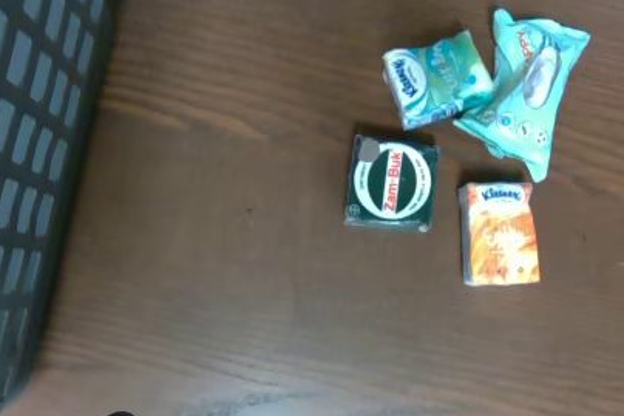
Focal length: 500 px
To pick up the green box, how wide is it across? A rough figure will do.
6 cm
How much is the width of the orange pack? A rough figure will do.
5 cm
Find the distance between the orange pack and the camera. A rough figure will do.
36 cm
